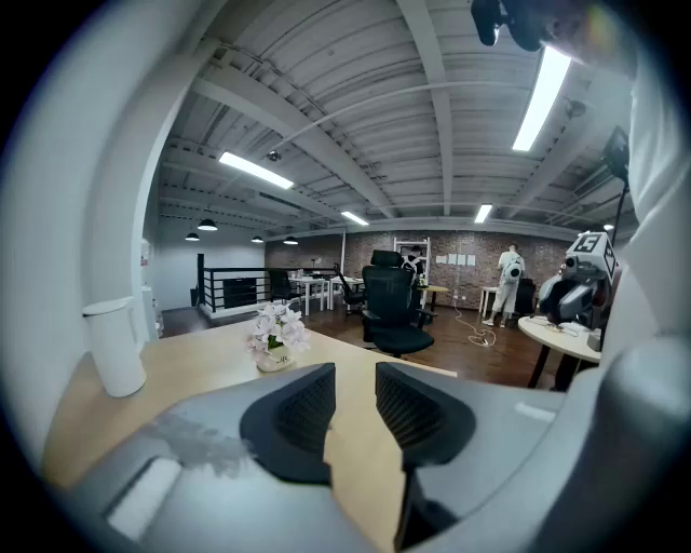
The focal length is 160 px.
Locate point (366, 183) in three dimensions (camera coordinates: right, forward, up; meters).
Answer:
(0.332, 2.830, 1.827)

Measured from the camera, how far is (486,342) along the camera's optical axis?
6.677 ft

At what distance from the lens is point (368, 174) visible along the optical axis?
276.9 centimetres

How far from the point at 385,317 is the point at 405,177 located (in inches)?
105.31

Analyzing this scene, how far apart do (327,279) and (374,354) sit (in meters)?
3.254

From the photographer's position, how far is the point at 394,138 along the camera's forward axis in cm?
177.2

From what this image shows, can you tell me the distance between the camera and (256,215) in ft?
14.320

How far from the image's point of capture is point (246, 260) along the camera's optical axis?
16.264ft

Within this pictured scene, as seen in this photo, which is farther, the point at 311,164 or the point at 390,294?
the point at 311,164

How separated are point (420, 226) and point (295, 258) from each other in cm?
436.5

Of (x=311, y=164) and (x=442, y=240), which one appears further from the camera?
(x=442, y=240)

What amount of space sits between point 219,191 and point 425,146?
13.889ft

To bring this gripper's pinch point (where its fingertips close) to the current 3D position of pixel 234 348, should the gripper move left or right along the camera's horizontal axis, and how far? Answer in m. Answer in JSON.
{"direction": "left", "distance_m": 0.439}

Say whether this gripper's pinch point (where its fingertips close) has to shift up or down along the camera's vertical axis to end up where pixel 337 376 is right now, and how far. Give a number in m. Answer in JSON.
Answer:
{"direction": "down", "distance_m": 0.240}

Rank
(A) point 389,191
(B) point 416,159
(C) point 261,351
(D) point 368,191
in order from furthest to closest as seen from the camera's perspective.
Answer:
(A) point 389,191
(D) point 368,191
(B) point 416,159
(C) point 261,351

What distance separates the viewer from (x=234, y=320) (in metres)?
2.598

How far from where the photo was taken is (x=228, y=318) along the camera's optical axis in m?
2.657

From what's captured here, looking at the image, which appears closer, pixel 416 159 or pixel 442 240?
pixel 416 159

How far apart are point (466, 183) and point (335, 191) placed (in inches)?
109.47

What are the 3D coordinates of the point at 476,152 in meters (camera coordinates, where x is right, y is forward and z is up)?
(1.779, 1.581, 1.765)

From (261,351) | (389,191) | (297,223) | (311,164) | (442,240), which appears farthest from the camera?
(297,223)

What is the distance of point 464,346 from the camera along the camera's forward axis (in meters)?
2.037

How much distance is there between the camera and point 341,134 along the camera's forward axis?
5.924 feet

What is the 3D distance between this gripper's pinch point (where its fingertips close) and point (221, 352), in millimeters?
623

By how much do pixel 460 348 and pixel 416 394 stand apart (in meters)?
2.661

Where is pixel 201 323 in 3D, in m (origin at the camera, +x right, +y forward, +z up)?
(-2.560, 2.210, -0.772)

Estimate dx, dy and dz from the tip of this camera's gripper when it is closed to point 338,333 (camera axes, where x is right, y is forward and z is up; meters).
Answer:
(-0.172, 2.356, -0.792)
